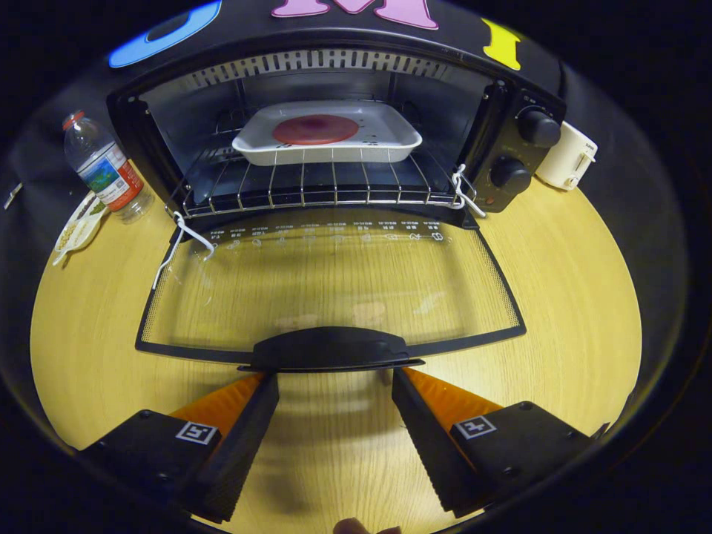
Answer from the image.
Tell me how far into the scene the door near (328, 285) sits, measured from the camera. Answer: It's 18.1 centimeters away.
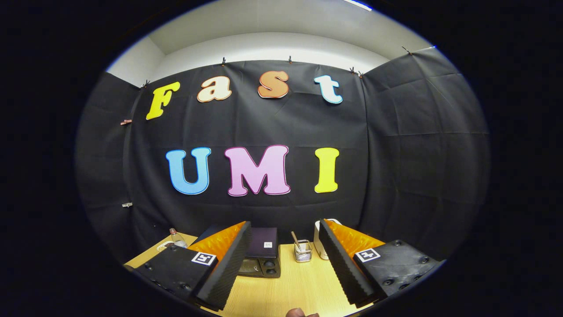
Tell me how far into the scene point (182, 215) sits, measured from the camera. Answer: It's 71.3 centimeters away.
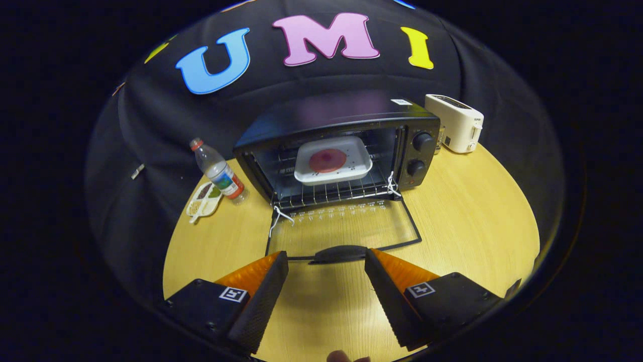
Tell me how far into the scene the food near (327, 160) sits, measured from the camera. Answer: It's 32.2 centimeters away.
